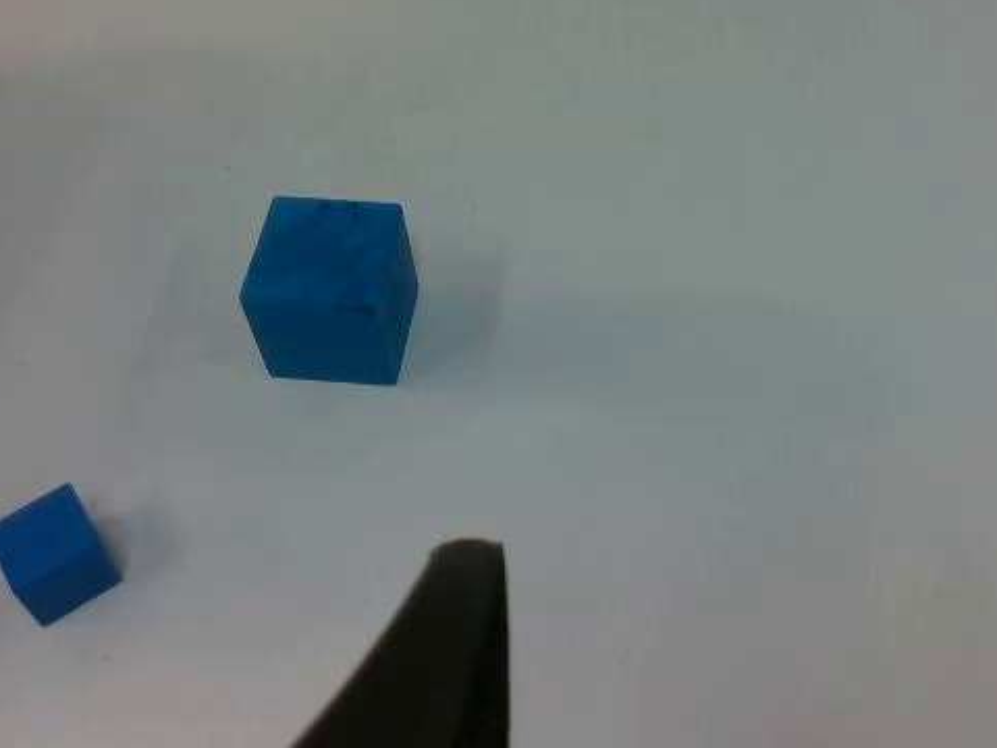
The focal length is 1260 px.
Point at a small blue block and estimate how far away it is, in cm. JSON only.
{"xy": [50, 553], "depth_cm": 40.3}
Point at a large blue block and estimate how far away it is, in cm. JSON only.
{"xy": [327, 291], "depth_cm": 43.8}
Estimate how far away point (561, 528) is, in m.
0.43
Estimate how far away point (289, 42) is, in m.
0.60
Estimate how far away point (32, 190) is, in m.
0.55
